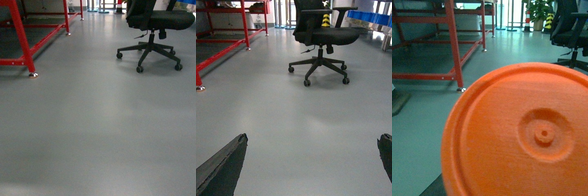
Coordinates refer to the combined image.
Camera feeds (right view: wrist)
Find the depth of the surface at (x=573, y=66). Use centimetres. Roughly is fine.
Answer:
It's about 160 cm away.
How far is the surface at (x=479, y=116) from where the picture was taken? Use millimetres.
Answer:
85 mm, roughly.
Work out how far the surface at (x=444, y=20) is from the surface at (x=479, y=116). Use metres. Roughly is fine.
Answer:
1.21 m
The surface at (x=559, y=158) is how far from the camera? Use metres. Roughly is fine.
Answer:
Roughly 0.07 m.
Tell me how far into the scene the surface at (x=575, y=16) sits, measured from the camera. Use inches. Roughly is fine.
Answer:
Roughly 49 in from the viewpoint.
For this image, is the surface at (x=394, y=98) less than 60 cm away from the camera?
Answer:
No.
